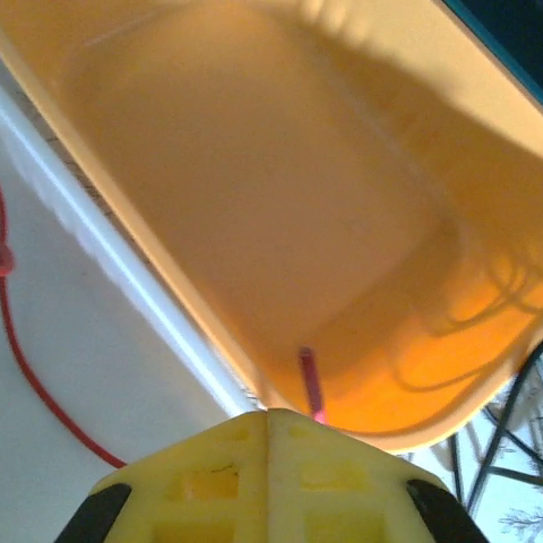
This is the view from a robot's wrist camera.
In the frame, are the gripper jaws left or right of the short pink-red stub?
[A] left [B] right
[A]
Without touching the camera, which way should the white bin at pixel 121,272 be moved sideways so that it's centred horizontally in the frame?
[A] right [B] left
[A]
Would the gripper fingertips undershoot the white bin at pixel 121,272 given a forward move of 10 cm?
[A] Yes [B] No
[B]
Does moving the gripper forward 30 cm result in the fingertips stopping short of the orange bin at pixel 291,203?
[A] Yes [B] No
[B]
